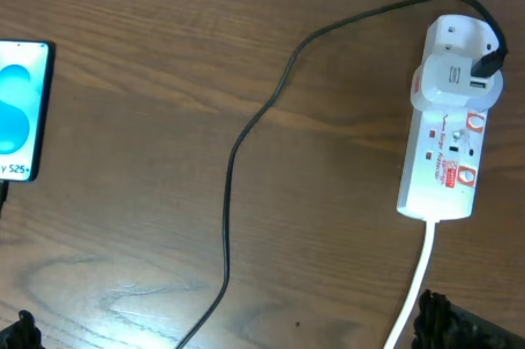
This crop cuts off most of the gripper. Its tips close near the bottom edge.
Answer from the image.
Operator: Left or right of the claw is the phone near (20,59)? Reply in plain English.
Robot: Pretty sure it's left.
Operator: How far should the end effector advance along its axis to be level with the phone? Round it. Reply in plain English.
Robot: The phone is 37 centimetres ahead.
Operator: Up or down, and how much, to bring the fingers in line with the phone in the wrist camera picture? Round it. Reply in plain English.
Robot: The phone is 5 centimetres up.
